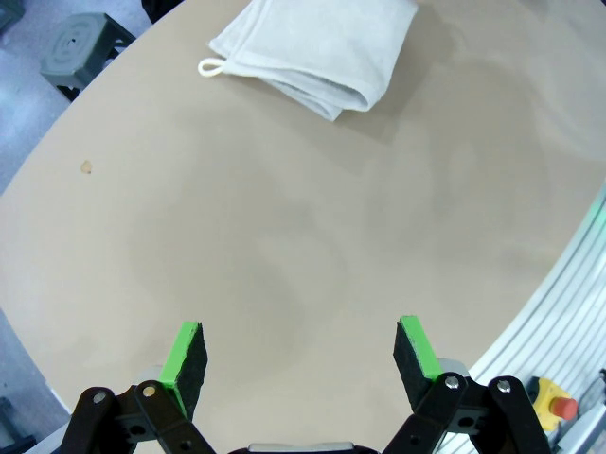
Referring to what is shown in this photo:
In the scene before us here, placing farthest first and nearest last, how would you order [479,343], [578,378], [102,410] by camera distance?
1. [578,378]
2. [479,343]
3. [102,410]

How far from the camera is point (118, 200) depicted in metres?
0.360

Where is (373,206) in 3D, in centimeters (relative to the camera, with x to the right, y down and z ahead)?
(7.7, -2.7, 36.1)

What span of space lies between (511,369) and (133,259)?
599 millimetres

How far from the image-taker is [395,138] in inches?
14.39

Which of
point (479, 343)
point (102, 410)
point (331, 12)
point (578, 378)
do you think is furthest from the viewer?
point (578, 378)

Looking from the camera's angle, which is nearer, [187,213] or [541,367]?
[187,213]

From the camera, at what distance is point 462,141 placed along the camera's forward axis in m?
0.366

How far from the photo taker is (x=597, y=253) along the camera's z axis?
19.33 inches

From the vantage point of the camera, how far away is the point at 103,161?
36.3 cm

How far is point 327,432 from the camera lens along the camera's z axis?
0.345 meters

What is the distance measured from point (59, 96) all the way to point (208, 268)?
1.504 meters

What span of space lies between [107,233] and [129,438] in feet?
1.073

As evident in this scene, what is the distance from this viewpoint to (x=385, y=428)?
34.5 centimetres

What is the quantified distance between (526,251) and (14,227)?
0.676 m

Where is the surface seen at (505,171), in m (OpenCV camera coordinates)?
(0.248, -0.074, 0.364)

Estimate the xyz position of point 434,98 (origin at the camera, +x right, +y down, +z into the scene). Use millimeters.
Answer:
(158, -160, 369)

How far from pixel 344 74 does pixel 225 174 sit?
17.6 centimetres

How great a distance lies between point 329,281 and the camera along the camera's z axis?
1.168 feet

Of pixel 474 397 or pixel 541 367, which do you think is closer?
pixel 474 397

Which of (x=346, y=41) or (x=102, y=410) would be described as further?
(x=346, y=41)

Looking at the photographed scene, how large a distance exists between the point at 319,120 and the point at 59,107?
1.487 m

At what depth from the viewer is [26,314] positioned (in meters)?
0.350
